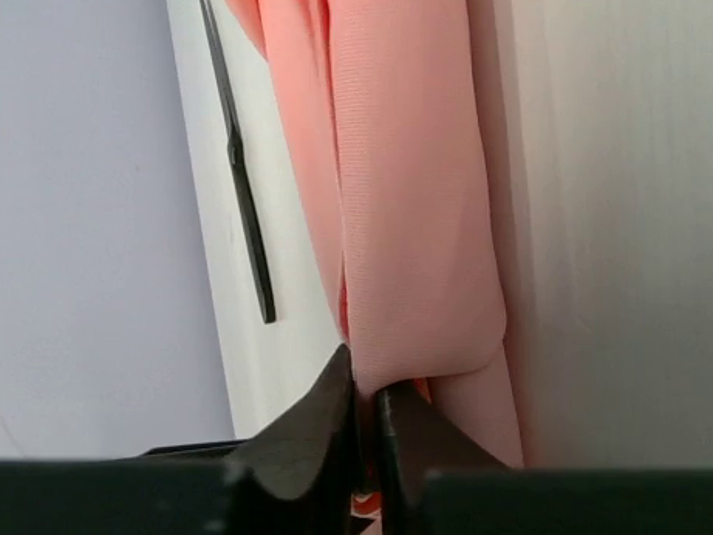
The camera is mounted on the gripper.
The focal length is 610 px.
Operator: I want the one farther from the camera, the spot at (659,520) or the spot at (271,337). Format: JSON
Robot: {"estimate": "spot at (271,337)"}
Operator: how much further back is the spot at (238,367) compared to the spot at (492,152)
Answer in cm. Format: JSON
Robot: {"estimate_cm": 41.0}
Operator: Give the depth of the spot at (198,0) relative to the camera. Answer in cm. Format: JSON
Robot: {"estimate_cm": 41.6}
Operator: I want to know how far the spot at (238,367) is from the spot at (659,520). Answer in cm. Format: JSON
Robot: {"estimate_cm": 51.9}
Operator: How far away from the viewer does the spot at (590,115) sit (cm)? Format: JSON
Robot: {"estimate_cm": 9.4}
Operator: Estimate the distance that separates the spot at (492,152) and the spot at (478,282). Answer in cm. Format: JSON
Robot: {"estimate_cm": 2.6}
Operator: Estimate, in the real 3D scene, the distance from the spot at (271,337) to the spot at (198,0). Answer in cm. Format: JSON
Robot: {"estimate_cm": 23.4}
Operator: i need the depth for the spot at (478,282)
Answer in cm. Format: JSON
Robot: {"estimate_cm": 11.9}
